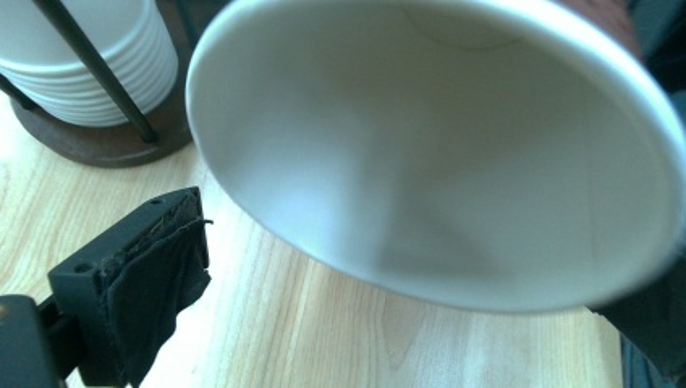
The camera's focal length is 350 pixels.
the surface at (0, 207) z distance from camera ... 17.6 centimeters
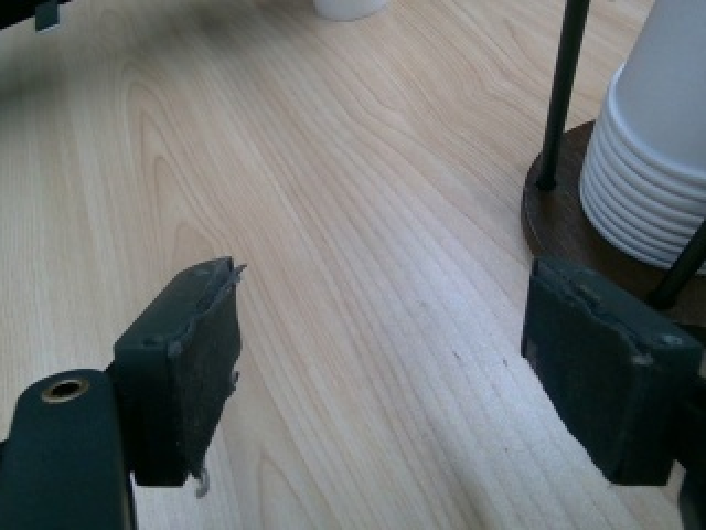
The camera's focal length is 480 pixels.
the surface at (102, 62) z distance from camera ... 34.8 centimeters
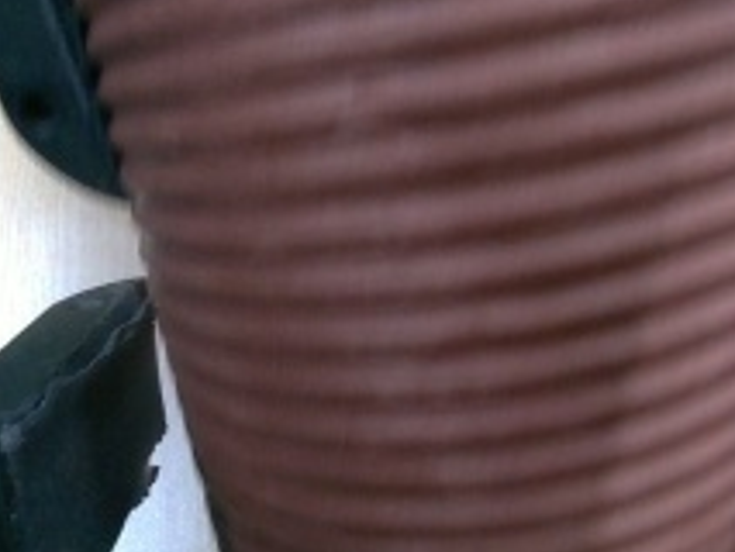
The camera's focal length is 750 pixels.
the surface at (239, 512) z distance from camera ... 6.6 centimeters
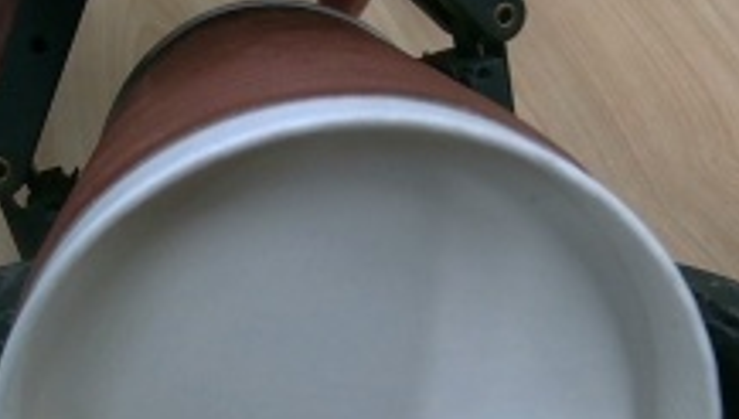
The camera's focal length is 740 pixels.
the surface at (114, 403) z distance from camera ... 6.4 centimeters
